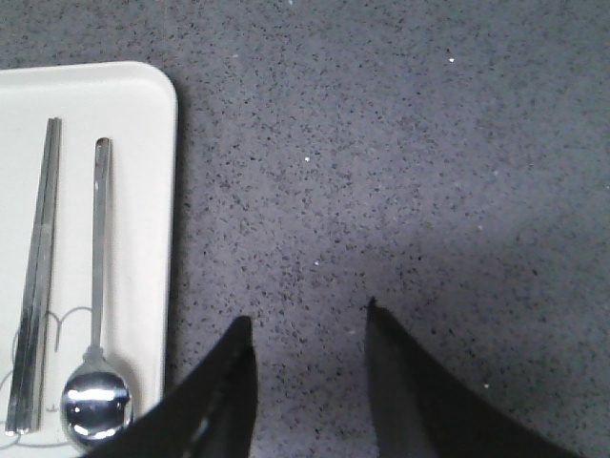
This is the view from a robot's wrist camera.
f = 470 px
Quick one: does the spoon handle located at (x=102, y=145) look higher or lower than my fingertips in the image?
Higher
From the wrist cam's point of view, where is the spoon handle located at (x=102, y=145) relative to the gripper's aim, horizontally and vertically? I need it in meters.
left: 0.131 / up: 0.009
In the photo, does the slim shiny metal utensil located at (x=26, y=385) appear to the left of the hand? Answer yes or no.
Yes
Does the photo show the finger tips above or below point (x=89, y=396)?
Above
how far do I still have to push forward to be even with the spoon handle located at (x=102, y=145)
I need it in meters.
0.197
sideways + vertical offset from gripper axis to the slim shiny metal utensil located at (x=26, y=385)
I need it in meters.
left: 0.149 / down: 0.099
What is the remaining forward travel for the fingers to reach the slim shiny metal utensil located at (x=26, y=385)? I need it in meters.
0.103
